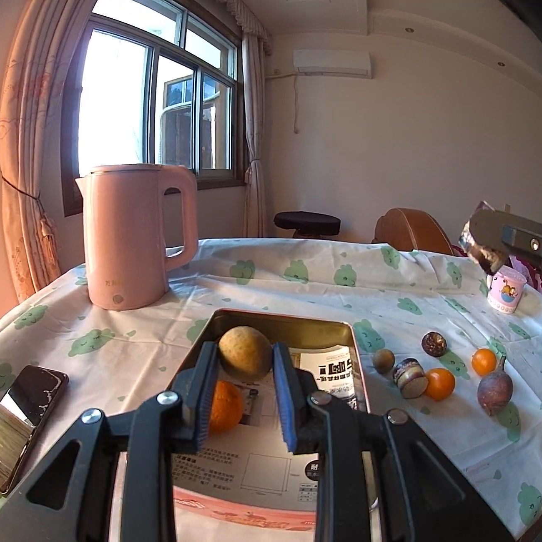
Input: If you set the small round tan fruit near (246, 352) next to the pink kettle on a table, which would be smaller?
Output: The small round tan fruit
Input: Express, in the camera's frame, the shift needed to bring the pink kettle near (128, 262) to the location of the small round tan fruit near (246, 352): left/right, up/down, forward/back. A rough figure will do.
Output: 17 centimeters to the right, then 6 centimeters down, then 23 centimeters back
